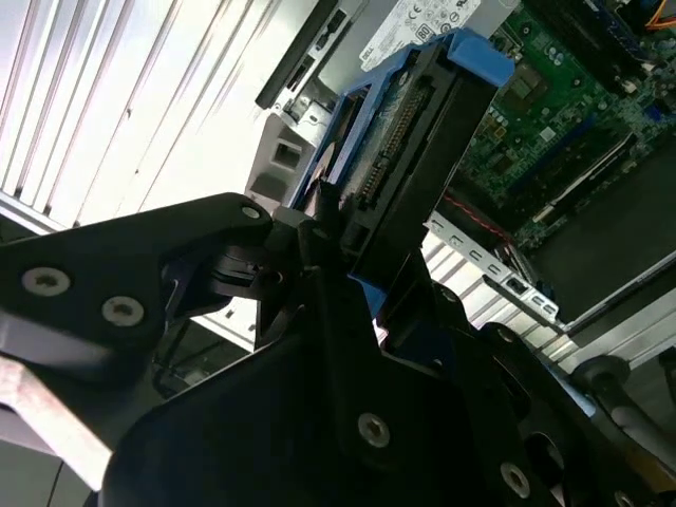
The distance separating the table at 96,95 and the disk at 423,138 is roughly 482 mm.
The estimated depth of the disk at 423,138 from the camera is 123 mm.
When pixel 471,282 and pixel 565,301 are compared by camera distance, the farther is pixel 471,282.
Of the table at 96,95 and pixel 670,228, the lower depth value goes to pixel 670,228.
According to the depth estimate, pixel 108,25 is 434 mm from the camera.
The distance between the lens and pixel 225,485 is 55 mm.
